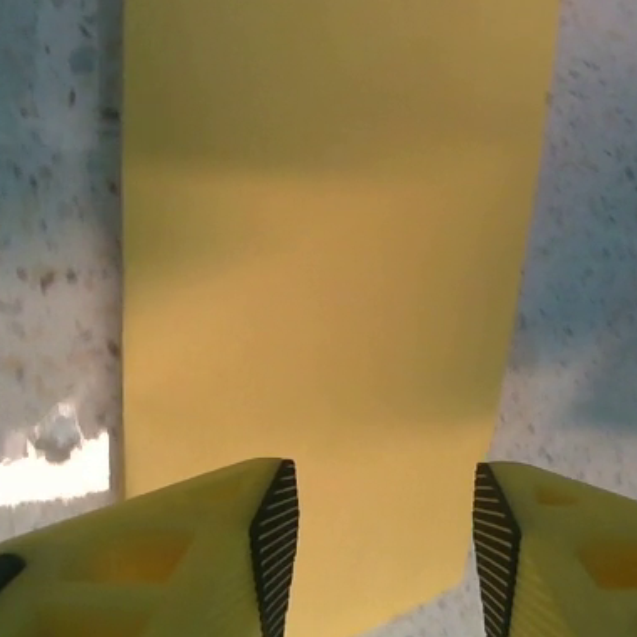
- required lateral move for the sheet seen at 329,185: Left.
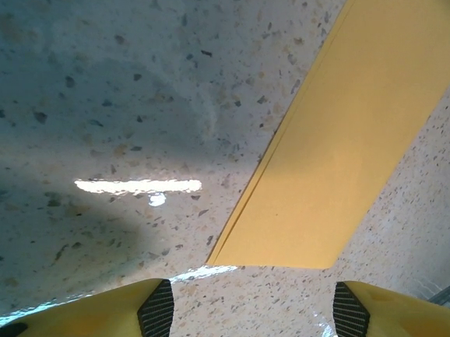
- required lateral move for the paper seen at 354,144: Right.
